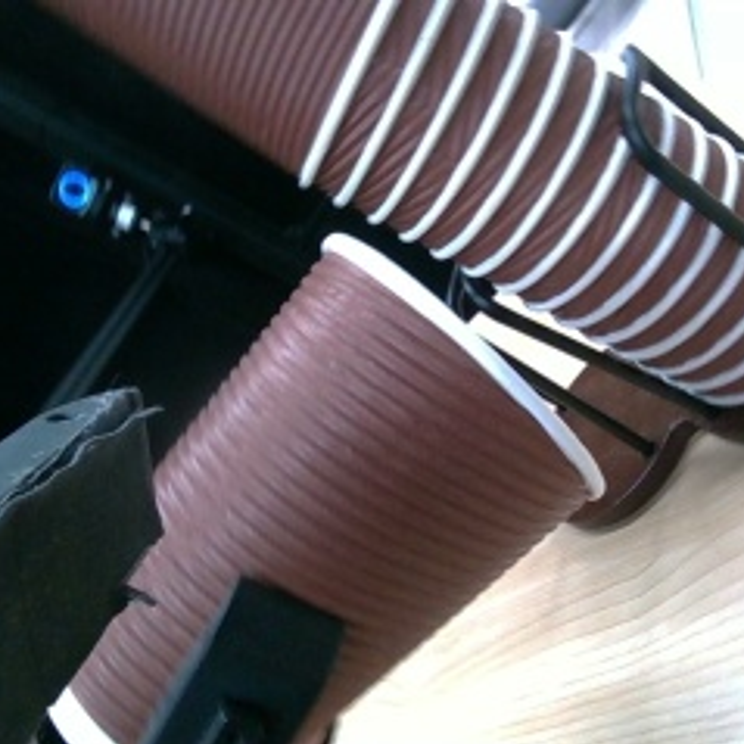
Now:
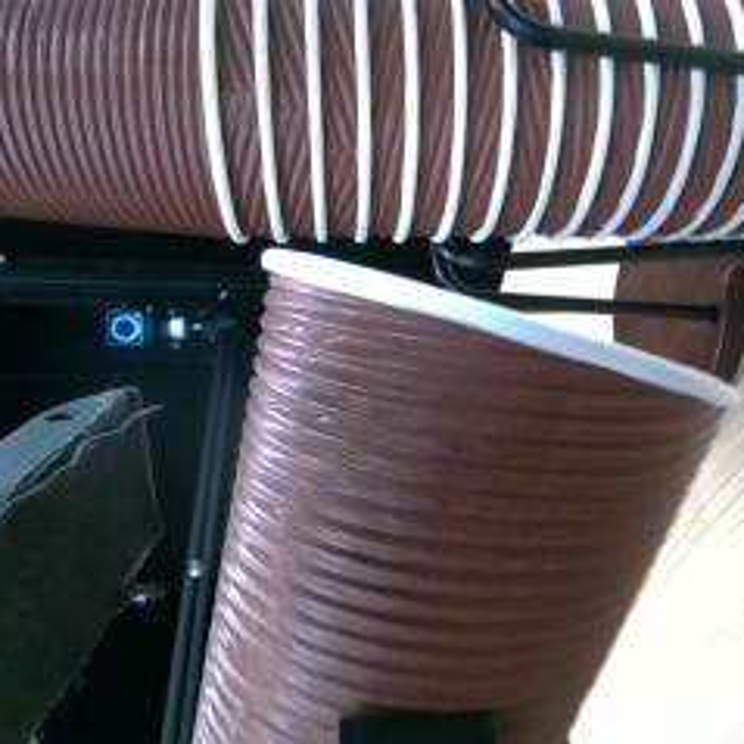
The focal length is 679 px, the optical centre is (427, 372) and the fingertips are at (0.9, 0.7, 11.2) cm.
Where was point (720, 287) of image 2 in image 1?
[665, 431]
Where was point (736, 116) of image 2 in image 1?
out of view
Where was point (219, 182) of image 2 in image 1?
[326, 127]
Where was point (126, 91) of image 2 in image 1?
[296, 7]
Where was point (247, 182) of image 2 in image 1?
[350, 140]
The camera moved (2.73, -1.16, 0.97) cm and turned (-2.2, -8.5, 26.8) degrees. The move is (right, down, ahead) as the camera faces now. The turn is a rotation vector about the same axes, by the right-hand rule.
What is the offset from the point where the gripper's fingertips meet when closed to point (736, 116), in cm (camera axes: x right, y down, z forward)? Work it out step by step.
Same point in image 1: out of view, so can't triangulate
Estimated depth ≈ 20.1 cm
Right of the camera = (x − centre x) × depth / focal length = (736 − 427) × 20.1 / 679 = 9.1 cm
Down from the camera = (y − centre y) × depth / focal length = (116 − 372) × 20.1 / 679 = -7.6 cm
Offset = (right, down, depth) − fingertips = (9.1, -7.6, 20.1) − (0.9, 0.7, 11.2) = (8.2, -8.3, 8.9) cm
Between the fingers? no
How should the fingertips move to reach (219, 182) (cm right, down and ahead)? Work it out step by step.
Same point in image 1: (326, 127)
Lens distortion: small
Corrected for the turn = (326, 127) rotated by (2.2, 8.5, -26.8) degrees = (319, 153)
Parallax in x = 319 − 219 = 100 px
Pixels from centre = 319 − 427 = -108 px
Depth = (focal length × move right − pixels from centre × move ahead) / parallax = (679 × 2.73 − (-108) × 0.97) / 100 = (1853.67 − (-104.76)) / 100 = 1958.43 / 100 = 19.6 cm
Right of the camera = (x − centre x) × depth / focal length = (219 − 427) × 19.6 / 679 = -6.0 cm
Down from the camera = (y − centre y) × depth / focal length = (182 − 372) × 19.6 / 679 = -5.5 cm
Offset = (right, down, depth) − fingertips = (-6.0, -5.5, 19.6) − (0.9, 0.7, 11.2) = (-6.9, -6.2, 8.4) cm
Between the fingers? no
